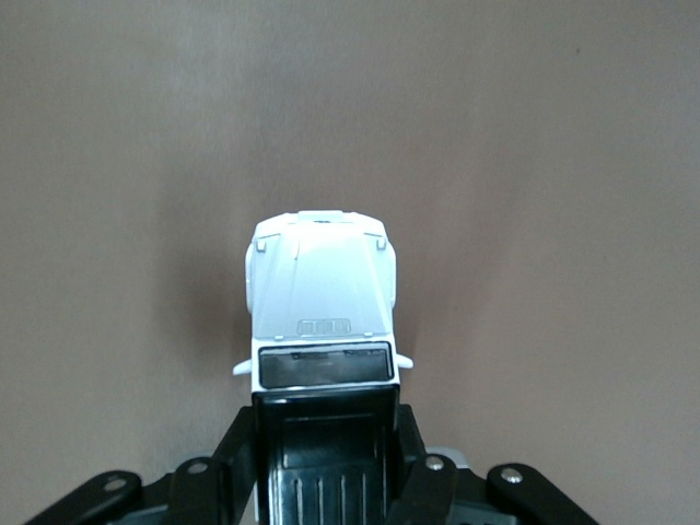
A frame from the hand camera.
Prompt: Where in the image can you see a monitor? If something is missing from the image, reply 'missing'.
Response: missing

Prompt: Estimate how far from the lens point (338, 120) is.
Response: 16.6 cm

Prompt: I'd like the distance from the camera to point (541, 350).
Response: 19.1 cm

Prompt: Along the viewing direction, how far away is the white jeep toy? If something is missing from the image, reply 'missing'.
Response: 13.2 cm

